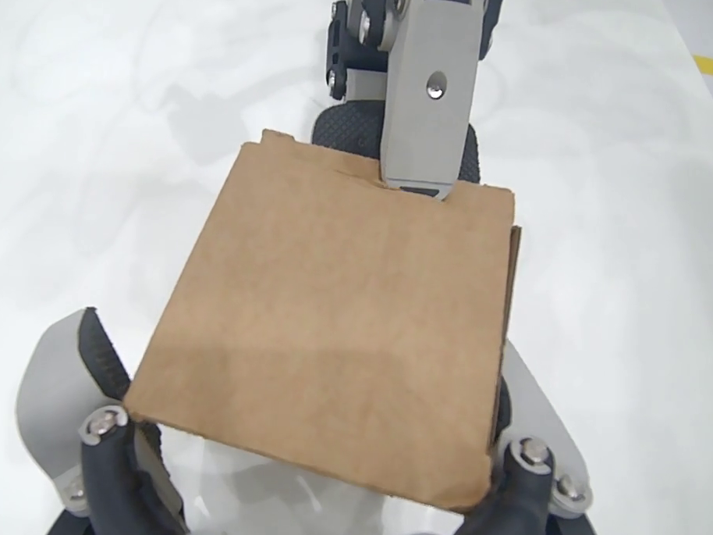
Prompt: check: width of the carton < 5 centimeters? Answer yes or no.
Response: no

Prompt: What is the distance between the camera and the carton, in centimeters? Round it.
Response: about 9 centimeters

